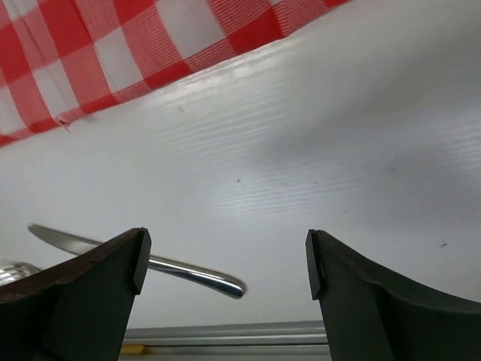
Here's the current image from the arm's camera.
<question>Where in the image can you see a knife?</question>
<answer>(x=173, y=270)</answer>
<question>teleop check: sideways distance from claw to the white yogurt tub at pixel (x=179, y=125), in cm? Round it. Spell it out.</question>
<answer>No white yogurt tub in view.</answer>
